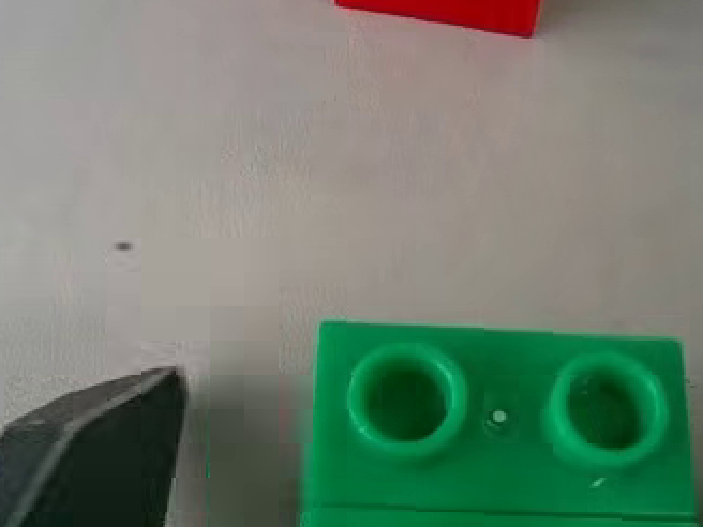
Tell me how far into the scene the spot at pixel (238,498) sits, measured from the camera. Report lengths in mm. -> Its depth is about 98 mm.
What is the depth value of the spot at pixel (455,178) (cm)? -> The camera is 11.8 cm from the spot at pixel (455,178).
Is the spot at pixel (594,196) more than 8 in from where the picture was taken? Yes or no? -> no
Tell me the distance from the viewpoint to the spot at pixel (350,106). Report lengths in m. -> About 0.123 m from the camera.
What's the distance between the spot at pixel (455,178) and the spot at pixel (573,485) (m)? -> ~0.051 m
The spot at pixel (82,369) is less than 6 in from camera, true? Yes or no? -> yes
